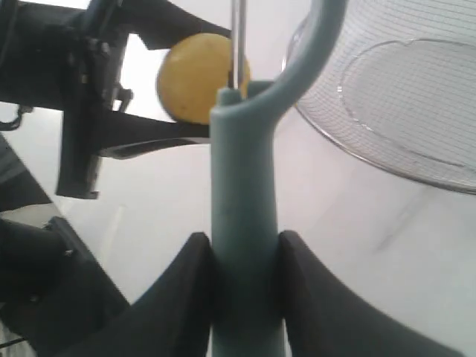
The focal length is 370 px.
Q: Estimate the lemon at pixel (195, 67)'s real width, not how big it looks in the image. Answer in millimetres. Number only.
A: 42
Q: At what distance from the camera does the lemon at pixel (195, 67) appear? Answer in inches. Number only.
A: 8.7
